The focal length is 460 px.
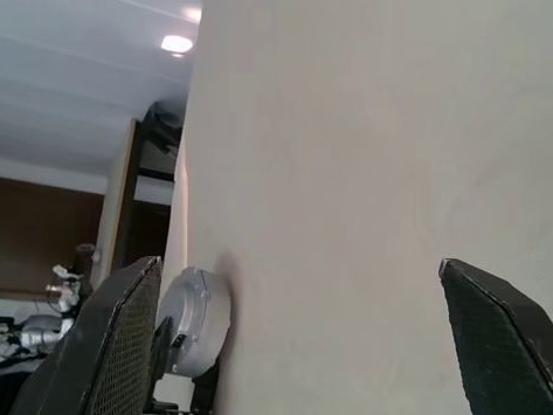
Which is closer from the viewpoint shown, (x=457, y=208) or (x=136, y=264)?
(x=136, y=264)

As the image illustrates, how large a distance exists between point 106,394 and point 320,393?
0.793 feet

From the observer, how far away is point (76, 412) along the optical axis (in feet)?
0.197

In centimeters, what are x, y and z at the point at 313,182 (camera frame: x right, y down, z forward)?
(2.8, -1.8, 35.0)

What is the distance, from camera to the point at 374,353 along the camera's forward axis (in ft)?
0.820

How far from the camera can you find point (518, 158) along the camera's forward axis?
0.638 ft

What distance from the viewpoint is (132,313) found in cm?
8.3

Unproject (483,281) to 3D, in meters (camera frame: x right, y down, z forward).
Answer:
(0.041, 0.015, 0.093)

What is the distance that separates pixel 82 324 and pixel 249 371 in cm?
32.1

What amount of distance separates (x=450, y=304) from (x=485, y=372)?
0.018 metres

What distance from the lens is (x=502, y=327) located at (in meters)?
0.081

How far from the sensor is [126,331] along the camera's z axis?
0.261 feet

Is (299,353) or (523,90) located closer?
(523,90)

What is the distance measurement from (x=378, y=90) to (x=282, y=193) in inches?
5.16

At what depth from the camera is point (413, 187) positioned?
0.248 metres

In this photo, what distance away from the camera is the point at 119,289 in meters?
0.086

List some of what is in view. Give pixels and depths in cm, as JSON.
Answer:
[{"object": "puck", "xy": [194, 320], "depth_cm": 41.2}]
